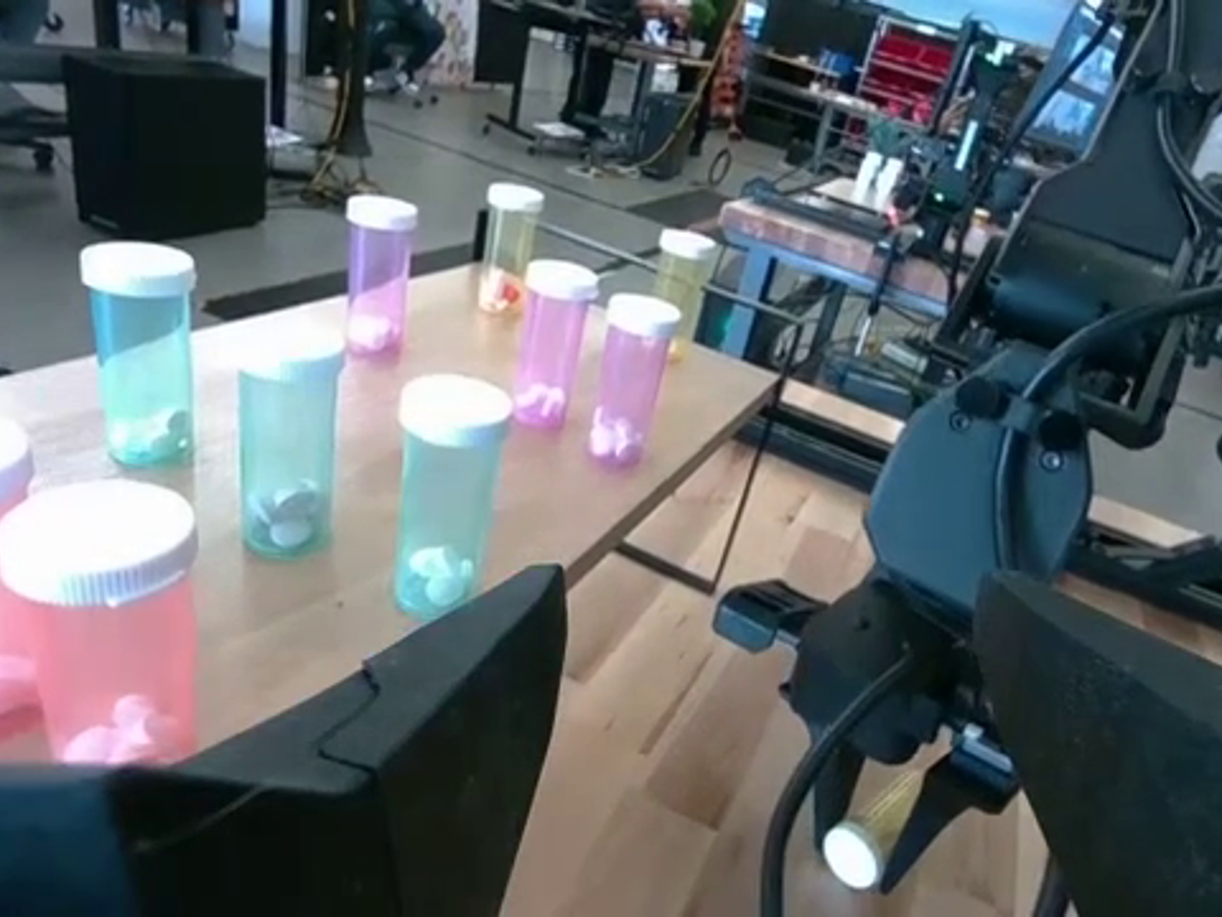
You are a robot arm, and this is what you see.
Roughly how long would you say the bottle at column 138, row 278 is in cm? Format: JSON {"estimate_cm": 6.6}
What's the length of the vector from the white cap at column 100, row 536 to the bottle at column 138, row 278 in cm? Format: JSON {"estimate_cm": 12.5}
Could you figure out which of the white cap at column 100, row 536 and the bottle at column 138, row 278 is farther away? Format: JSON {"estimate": "bottle"}
